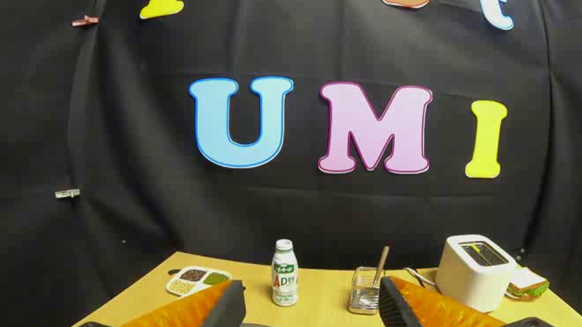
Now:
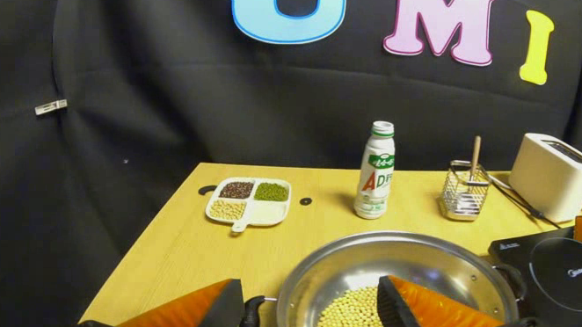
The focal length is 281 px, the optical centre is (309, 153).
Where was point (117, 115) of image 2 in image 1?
[115, 207]
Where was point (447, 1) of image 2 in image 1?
[379, 115]
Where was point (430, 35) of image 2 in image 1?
[361, 152]
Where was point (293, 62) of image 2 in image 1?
[243, 181]
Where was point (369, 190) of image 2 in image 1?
[277, 287]
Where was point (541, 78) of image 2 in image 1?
[492, 171]
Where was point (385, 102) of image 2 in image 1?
[322, 213]
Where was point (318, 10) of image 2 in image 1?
[261, 138]
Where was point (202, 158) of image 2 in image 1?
[178, 248]
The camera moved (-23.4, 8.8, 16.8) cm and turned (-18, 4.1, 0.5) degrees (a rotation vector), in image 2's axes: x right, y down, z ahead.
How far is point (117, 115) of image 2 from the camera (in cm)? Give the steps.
Same point in image 1: (115, 207)
Lens distortion: too large to triangulate
Depth by eye ~ 65.1 cm
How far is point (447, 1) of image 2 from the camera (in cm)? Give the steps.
Same point in image 1: (379, 115)
Lens distortion: too large to triangulate
Depth by eye ~ 62.0 cm
